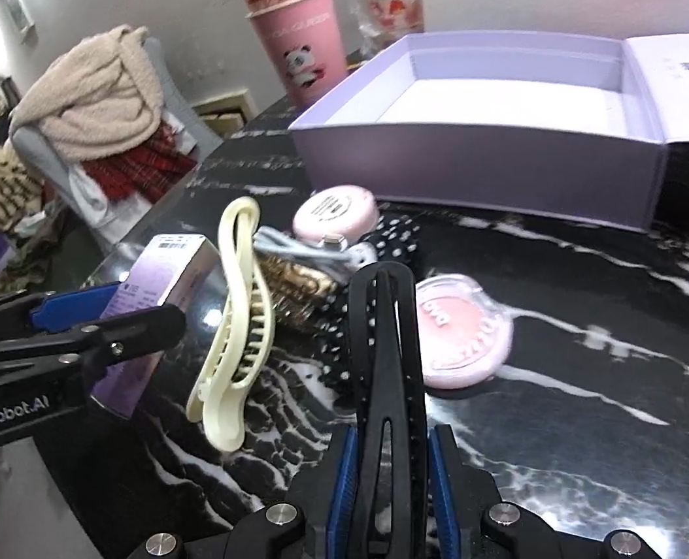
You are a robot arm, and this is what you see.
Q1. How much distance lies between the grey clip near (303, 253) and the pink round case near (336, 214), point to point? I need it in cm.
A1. Approximately 7.9 centimeters.

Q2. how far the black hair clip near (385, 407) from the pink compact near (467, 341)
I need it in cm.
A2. Approximately 6.5 centimeters.

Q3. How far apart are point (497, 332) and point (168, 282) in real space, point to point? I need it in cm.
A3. Approximately 14.3 centimeters.

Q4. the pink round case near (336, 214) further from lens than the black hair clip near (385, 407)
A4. Yes.

